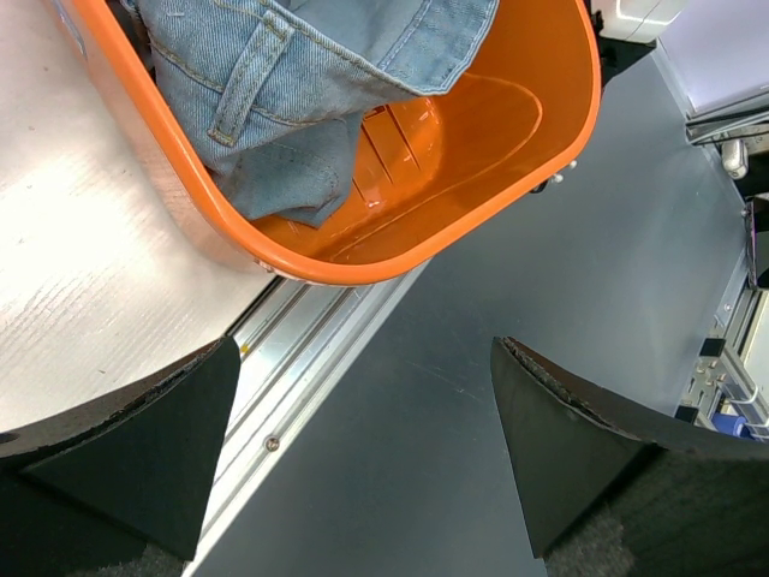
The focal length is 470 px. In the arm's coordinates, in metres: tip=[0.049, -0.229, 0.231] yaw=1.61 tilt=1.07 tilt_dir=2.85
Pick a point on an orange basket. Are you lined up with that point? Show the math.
Orange basket: pixel (445, 161)
Spot straight below the gripper: (219, 339)
Error right in the image ≈ 0.176 m
Error up in the image ≈ 0.157 m
Image right, in the arm's axes = (cos(yaw), sin(yaw)) = (cos(1.61), sin(1.61)) = (-0.039, 0.999)
Image up, in the arm's axes = (-sin(yaw), cos(yaw)) = (-0.999, -0.039)
Move = error right × image right + error up × image up = 0.176 × (-0.039, 0.999) + 0.157 × (-0.999, -0.039) = (-0.164, 0.170) m
Target = tip + move = (0.049, -0.229) + (-0.164, 0.170) = (-0.115, -0.059) m
Length of the move = √((-0.164)² + 0.170²) = 0.236 m
Lined up (within 0.02 m)? 0.236 ≥ 0.02, so no
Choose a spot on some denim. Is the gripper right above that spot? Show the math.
Denim: pixel (268, 83)
Spot straight below the gripper: (219, 339)
Error right in the image ≈ -0.020 m, after correcting for the viewing angle (in raw pixels, the point is right of the landing spot)
Error up in the image ≈ 0.107 m
Image right, in the arm's axes = (cos(yaw), sin(yaw)) = (cos(1.61), sin(1.61)) = (-0.039, 0.999)
Image up, in the arm's axes = (-sin(yaw), cos(yaw)) = (-0.999, -0.039)
Move = error right × image right + error up × image up = -0.020 × (-0.039, 0.999) + 0.107 × (-0.999, -0.039) = (-0.106, -0.024) m
Target = tip + move = (0.049, -0.229) + (-0.106, -0.024) = (-0.057, -0.253) m
Length of the move = √((-0.106)² + (-0.024)²) = 0.109 m
Lined up (within 0.02 m)? 0.109 ≥ 0.02, so no
